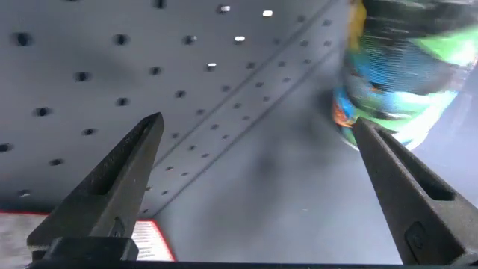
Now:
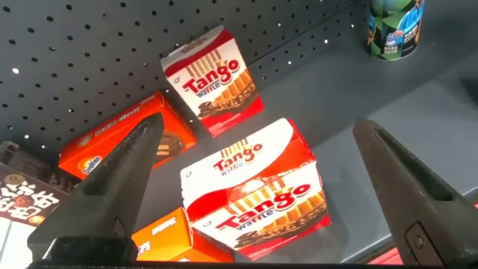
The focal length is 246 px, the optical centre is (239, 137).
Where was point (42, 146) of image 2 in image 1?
out of view
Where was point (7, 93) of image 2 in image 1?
out of view
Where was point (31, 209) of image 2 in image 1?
out of view
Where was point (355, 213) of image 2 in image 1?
out of view
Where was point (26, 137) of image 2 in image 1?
out of view
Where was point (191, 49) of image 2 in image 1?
out of view
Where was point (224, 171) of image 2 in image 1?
out of view
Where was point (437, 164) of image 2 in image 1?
out of view
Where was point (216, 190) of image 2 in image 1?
out of view
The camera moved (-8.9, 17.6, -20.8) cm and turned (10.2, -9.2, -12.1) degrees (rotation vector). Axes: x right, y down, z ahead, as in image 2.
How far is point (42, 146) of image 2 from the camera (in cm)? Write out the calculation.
Match in image 1: out of view, so can't triangulate
Depth ~ 36.0 cm
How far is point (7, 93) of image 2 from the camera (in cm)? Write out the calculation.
Match in image 1: out of view, so can't triangulate
Depth ~ 29.8 cm
